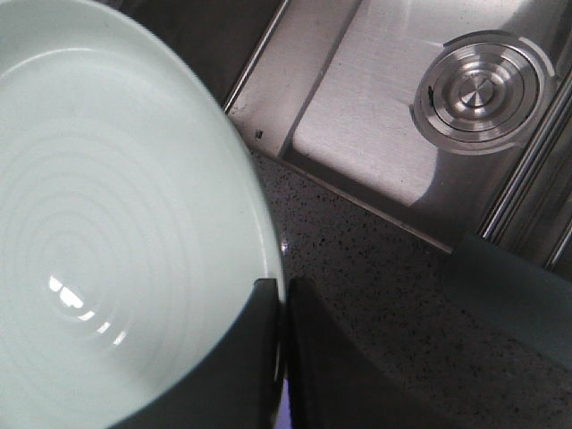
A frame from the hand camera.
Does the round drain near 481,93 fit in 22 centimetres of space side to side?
yes
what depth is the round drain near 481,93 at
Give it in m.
Looks like 0.470 metres.
